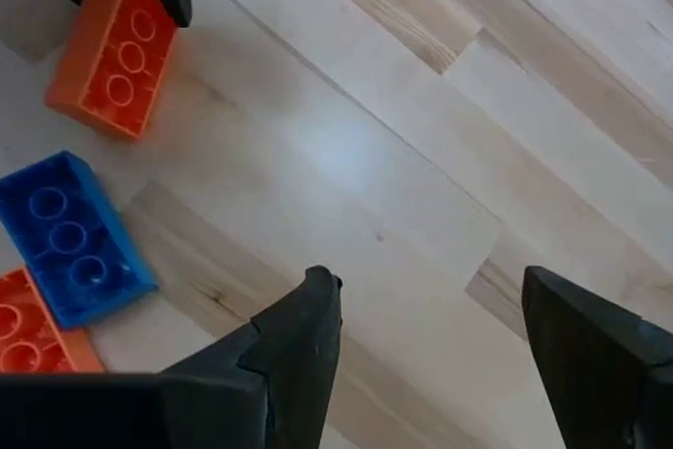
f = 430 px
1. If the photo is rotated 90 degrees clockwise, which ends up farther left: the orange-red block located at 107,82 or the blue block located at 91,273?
the blue block
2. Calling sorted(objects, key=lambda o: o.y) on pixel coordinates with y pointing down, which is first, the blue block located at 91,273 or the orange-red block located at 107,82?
the orange-red block
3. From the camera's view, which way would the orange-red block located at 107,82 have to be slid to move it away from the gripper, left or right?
left
